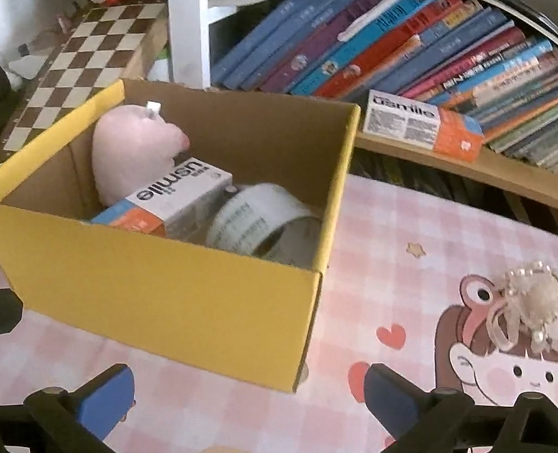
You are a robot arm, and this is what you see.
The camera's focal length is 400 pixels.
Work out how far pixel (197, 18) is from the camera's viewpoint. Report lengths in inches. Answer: roughly 15.5 inches
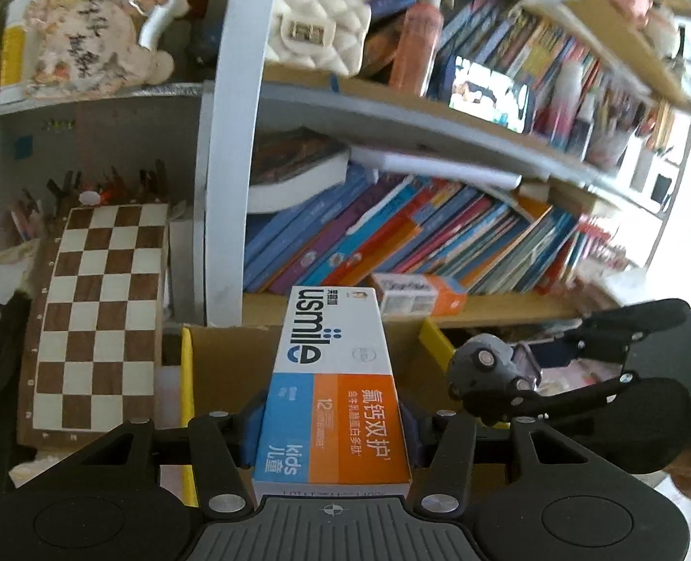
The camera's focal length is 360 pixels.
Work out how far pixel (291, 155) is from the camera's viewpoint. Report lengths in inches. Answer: roughly 16.7 inches
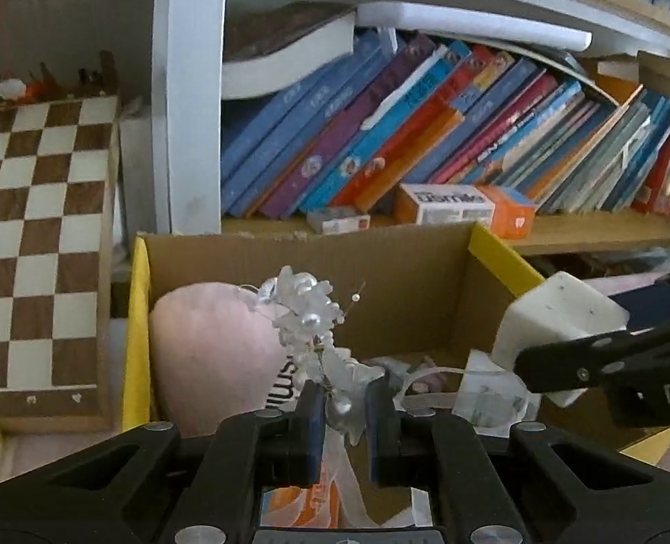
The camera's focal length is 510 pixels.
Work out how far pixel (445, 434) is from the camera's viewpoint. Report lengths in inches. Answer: roughly 3.5 inches
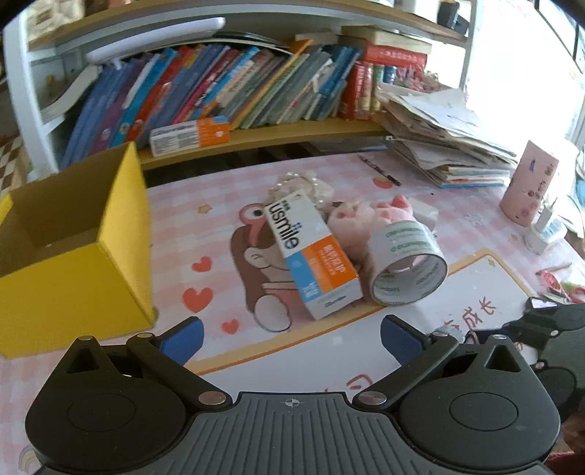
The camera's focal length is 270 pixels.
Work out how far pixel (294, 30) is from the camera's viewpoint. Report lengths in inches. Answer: roughly 19.8 inches
